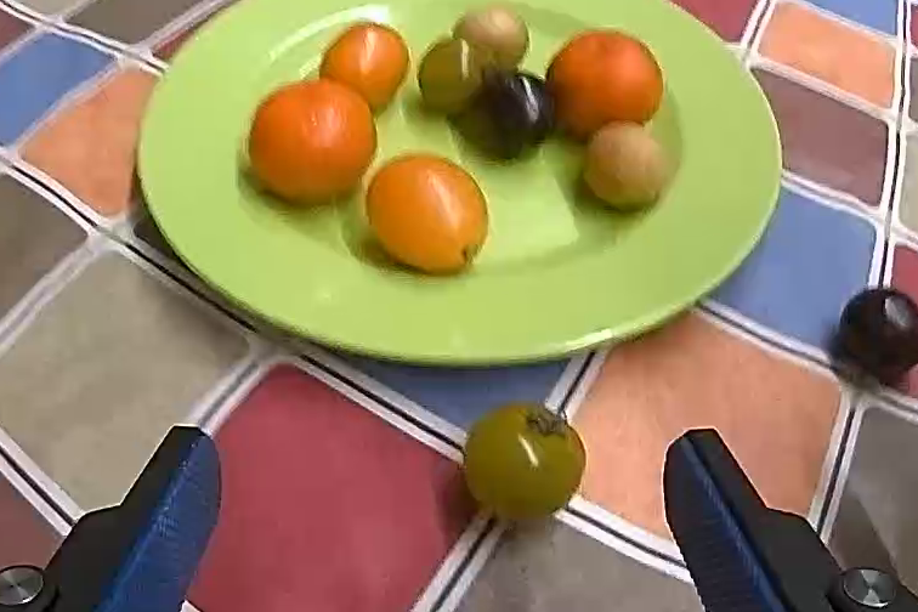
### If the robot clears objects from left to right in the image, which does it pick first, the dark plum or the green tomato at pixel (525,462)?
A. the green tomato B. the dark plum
A. the green tomato

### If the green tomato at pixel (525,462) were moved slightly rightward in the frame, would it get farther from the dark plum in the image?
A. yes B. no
B. no

